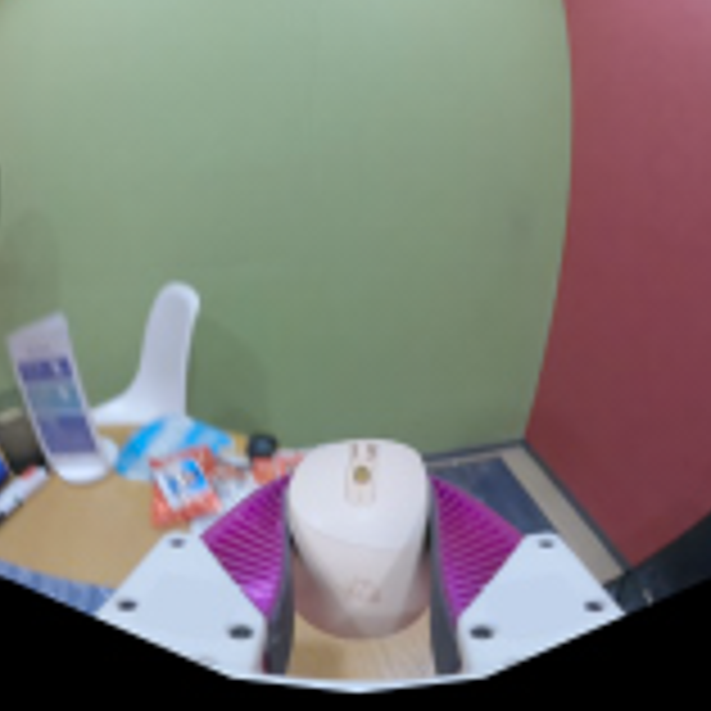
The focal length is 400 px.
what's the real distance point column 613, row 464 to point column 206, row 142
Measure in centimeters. 162.7 cm
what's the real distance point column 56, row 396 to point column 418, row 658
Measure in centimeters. 47.6 cm
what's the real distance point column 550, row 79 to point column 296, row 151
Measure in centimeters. 94.9 cm
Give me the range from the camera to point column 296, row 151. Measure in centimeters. 100.9 cm
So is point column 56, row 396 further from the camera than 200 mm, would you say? yes
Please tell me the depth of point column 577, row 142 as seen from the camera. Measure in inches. 43.5 in
